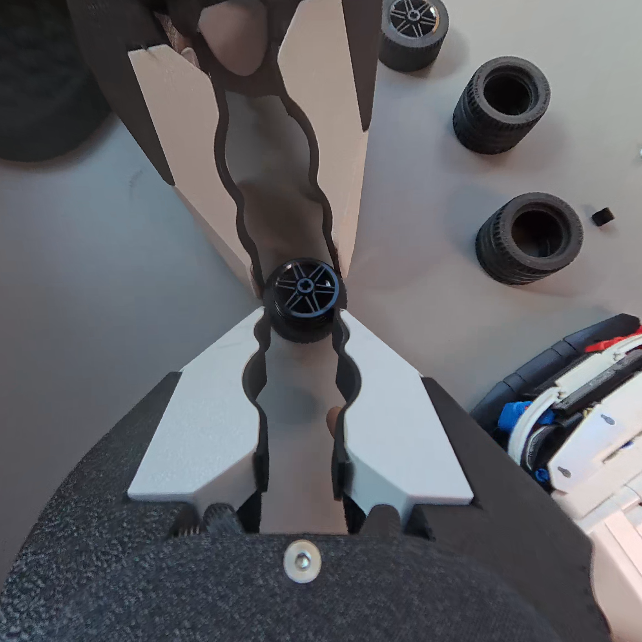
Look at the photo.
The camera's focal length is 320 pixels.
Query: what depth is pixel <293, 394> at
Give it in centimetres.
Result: It's roughly 16.0 centimetres from the lens.
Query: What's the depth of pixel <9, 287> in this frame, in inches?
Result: Its depth is about 6.3 inches.
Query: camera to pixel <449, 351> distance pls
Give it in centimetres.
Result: That's 17.1 centimetres.
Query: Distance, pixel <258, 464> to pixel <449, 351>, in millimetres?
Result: Straight line: 132 millimetres.
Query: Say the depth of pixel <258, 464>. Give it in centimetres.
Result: Estimated at 6.8 centimetres.
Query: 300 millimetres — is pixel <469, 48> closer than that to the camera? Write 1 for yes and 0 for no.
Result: 1
